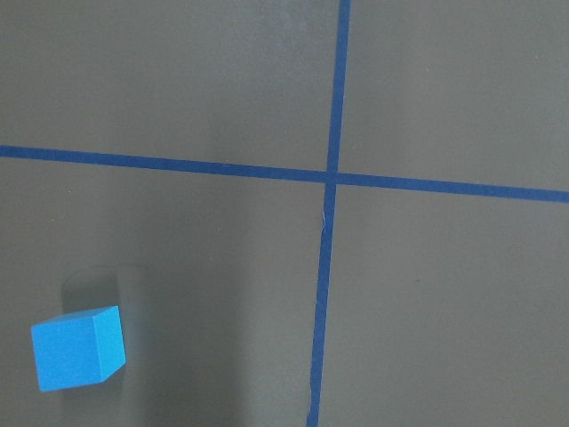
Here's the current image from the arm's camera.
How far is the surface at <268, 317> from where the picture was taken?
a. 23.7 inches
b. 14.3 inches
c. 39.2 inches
b.
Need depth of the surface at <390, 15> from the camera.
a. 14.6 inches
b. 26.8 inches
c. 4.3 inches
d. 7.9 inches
a.
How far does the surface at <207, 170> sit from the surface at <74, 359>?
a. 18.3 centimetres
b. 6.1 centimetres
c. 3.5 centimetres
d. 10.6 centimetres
a.
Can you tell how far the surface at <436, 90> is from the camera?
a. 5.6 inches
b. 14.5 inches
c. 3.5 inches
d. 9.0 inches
b.
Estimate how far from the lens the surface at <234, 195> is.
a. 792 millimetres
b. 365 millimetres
b.
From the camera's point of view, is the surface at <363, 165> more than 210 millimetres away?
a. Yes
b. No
a.
